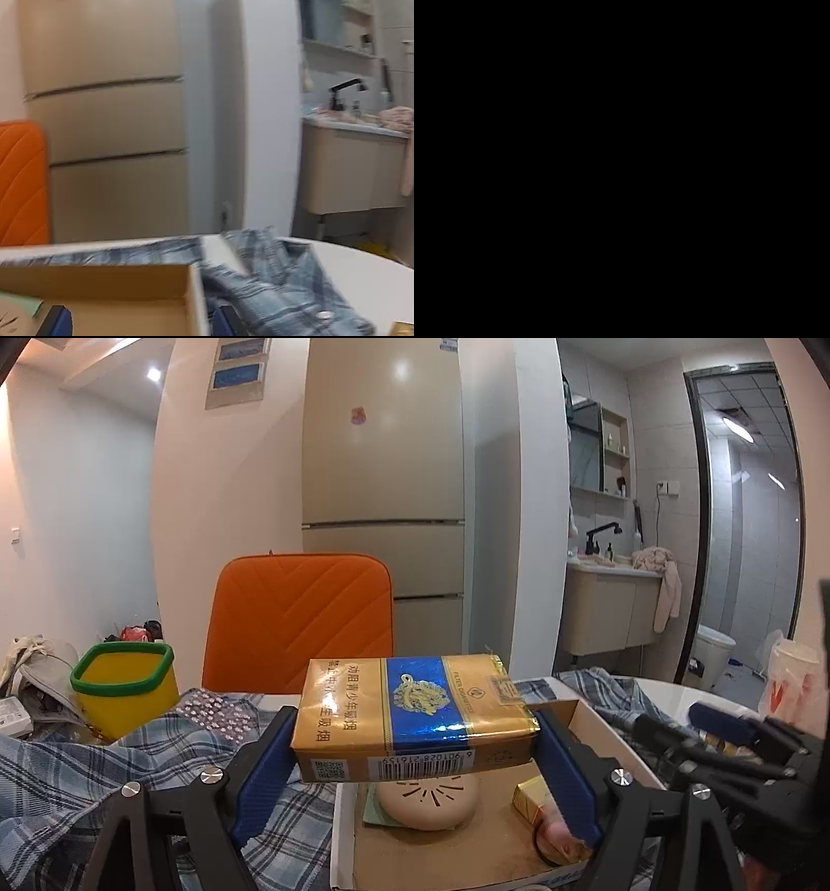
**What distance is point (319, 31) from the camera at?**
1.6 m

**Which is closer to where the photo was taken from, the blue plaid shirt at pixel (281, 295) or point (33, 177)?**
the blue plaid shirt at pixel (281, 295)

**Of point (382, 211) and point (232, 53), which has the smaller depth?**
point (232, 53)

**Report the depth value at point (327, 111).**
1.6 m

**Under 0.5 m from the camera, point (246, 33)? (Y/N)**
N

